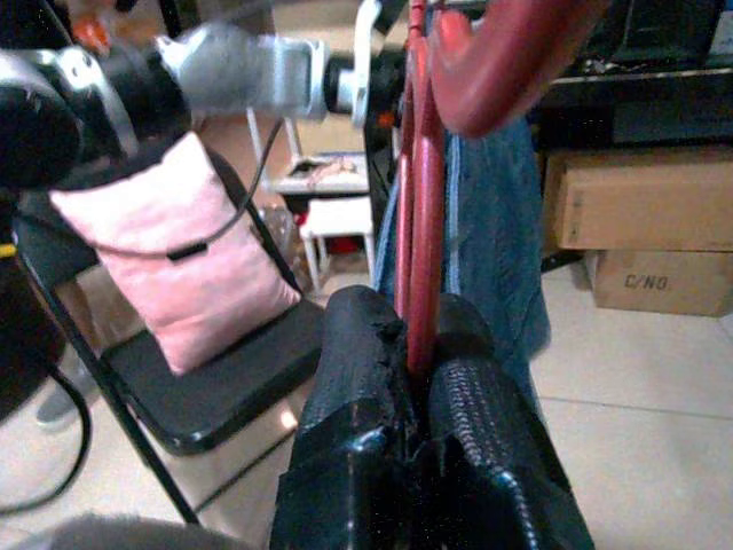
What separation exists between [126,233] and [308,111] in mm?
556

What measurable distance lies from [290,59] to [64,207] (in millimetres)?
605

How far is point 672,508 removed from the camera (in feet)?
2.798

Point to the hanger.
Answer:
[426, 228]

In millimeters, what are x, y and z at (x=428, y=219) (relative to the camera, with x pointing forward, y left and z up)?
(67, -8, 7)

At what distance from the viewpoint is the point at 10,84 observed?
0.254m

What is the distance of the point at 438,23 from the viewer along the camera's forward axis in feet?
0.237

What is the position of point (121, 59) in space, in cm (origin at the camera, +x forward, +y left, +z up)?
(30.9, 16.8, 14.0)

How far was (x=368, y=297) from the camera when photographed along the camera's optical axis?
89mm

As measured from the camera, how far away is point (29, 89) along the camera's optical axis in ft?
0.859

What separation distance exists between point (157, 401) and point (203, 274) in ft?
0.781

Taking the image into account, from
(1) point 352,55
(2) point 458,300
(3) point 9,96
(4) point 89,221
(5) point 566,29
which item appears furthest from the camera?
(4) point 89,221

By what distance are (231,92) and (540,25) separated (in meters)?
0.357

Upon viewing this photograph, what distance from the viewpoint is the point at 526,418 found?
61 millimetres

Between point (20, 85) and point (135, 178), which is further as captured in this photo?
point (135, 178)

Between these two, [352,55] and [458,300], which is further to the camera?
[352,55]

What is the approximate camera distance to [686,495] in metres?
0.867

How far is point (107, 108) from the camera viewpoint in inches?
11.96
